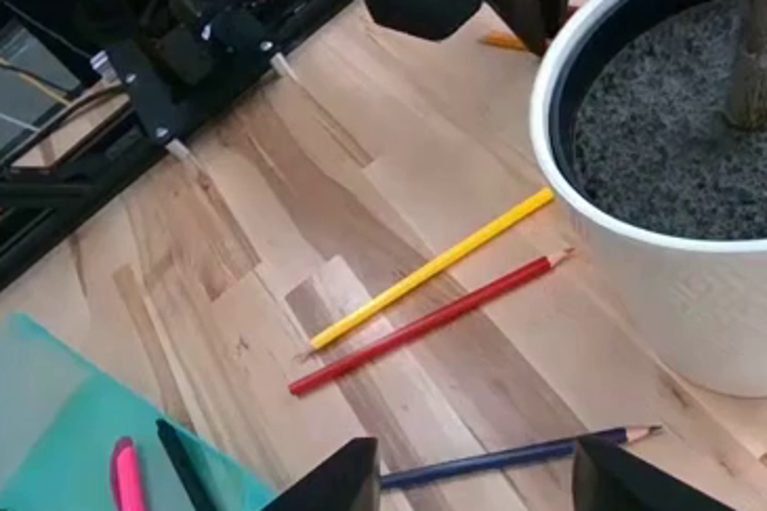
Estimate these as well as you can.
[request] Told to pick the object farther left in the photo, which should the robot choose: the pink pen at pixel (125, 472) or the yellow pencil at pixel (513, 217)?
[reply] The pink pen.
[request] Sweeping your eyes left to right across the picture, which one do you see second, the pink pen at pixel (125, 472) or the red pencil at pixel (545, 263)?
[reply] The red pencil.
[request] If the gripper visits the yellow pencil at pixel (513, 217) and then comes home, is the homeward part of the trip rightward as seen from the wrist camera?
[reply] No.
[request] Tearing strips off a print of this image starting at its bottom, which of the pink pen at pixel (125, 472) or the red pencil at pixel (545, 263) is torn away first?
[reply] The pink pen.
